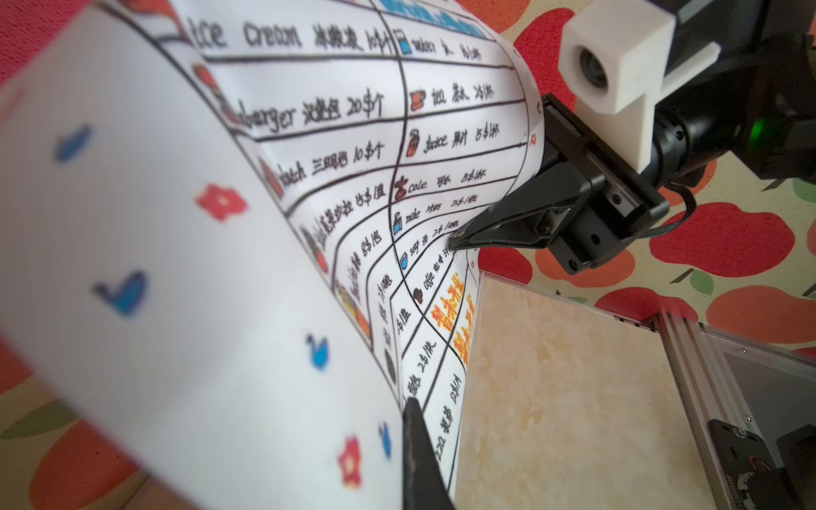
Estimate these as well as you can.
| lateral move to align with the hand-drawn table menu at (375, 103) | left by 8 mm |
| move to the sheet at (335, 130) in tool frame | left by 18 mm, then up by 80 mm, then forward by 21 mm |
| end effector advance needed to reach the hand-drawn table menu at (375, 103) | 29 mm |
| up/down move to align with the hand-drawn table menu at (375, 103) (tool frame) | up by 86 mm |
